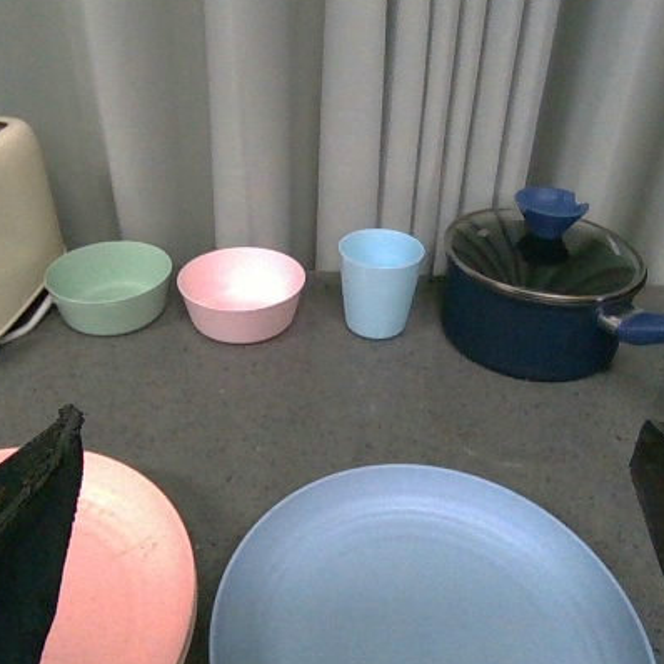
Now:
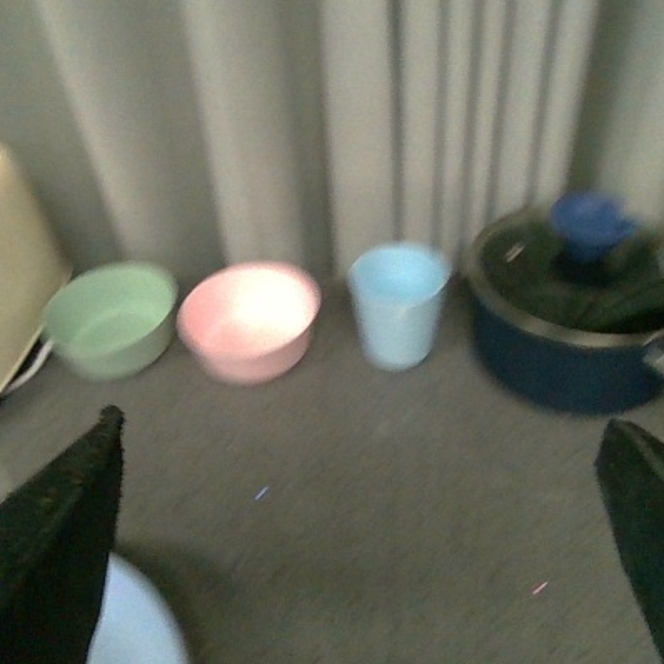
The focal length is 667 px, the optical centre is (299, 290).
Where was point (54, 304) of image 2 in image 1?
[56, 267]
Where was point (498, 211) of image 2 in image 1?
[467, 213]
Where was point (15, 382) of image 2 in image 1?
[12, 333]
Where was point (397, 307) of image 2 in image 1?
[379, 278]
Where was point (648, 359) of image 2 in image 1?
[599, 317]
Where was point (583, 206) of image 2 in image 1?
[544, 193]
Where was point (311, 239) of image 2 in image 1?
[297, 233]
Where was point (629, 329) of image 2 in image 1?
[582, 293]
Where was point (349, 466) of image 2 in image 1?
[331, 411]
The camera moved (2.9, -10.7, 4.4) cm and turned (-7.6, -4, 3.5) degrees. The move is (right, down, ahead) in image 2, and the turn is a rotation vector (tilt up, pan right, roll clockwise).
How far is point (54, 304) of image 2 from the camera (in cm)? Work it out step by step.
In image 1: (56, 267)
Lens distortion: small
Corrected for the turn = (56, 267) rotated by (7.6, 4, -3.5) degrees = (101, 192)
Parallax in y = 192 - 304 = -112 px
Pixels from centre = 192 - 290 = -98 px
Depth = (focal length * move down - pixels from centre * move ahead) / parallax = (667 * (-10.7) - (-98) * 4.4) / (-112) = (-7136.9 - (-431.2)) / (-112) = -6705.7 / (-112) = 59.9 cm
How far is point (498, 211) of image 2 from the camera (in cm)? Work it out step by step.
In image 1: (467, 213)
Lens distortion: small
Corrected for the turn = (467, 213) rotated by (7.6, 4, -3.5) degrees = (515, 107)
Parallax in y = 107 - 211 = -104 px
Pixels from centre = 107 - 290 = -183 px
Depth = (focal length * move down - pixels from centre * move ahead) / parallax = (667 * (-10.7) - (-183) * 4.4) / (-104) = (-7136.9 - (-805.2)) / (-104) = -6331.7 / (-104) = 60.9 cm
